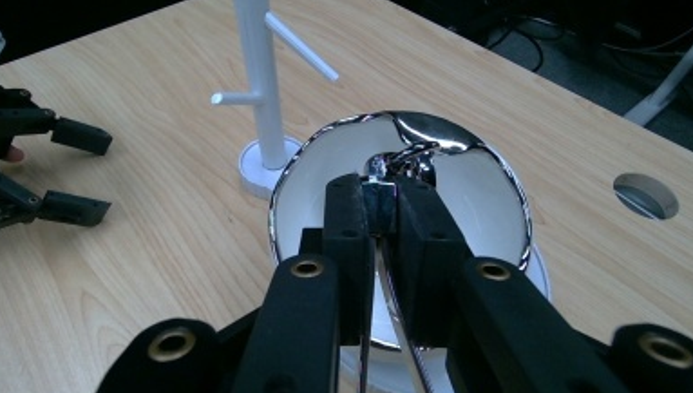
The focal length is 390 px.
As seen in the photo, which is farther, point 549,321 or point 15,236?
point 15,236

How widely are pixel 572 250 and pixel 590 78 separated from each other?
151.9 cm

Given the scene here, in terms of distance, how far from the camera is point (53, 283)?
26.7 centimetres

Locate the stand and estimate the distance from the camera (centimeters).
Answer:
(261, 78), 25.1 centimeters

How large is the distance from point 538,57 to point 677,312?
61.61 inches

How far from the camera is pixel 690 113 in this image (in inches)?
56.13

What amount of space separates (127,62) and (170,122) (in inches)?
4.67

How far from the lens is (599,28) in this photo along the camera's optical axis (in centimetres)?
135.7

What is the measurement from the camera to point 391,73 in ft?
1.385

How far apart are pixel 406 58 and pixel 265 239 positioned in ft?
0.884

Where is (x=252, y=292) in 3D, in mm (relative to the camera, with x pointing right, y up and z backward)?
(-64, -65, -267)

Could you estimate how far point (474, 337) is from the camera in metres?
0.069

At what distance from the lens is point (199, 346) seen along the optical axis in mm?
58

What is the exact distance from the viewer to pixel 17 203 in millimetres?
248

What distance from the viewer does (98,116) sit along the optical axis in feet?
1.216

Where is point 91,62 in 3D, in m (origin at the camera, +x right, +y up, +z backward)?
(-0.278, 0.146, -0.423)

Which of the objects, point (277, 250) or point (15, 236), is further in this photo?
point (15, 236)

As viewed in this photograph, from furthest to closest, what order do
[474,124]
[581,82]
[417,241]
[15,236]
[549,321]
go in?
[581,82], [474,124], [15,236], [417,241], [549,321]
